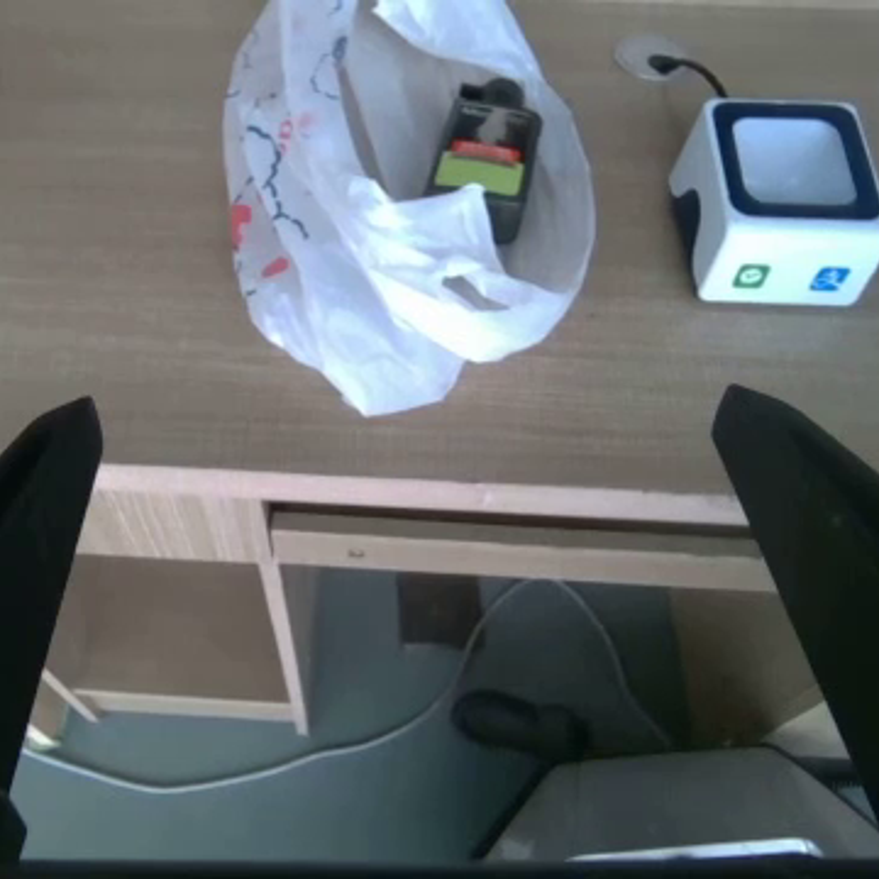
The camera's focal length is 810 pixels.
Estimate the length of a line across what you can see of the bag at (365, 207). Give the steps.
Actual size: about 21.6 cm
Endpoints: (233, 207), (592, 207)
Apparent size = 592 - 233 = 359 px
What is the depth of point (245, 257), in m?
0.47
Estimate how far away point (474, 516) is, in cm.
50.0
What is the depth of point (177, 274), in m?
0.50
